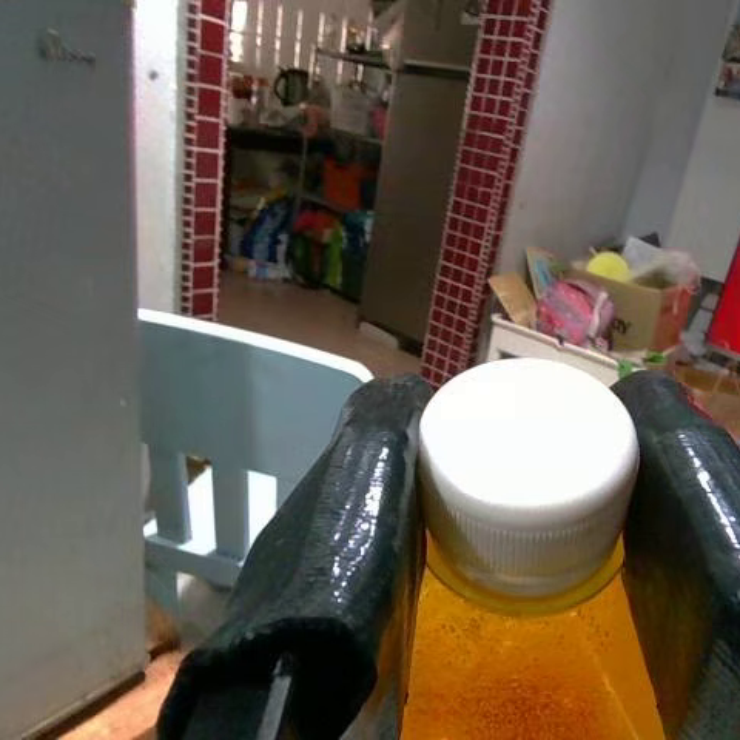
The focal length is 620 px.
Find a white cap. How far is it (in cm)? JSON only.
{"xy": [529, 443], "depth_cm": 7.5}
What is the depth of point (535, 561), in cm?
7.2
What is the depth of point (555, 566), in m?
0.07
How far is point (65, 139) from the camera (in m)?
0.52
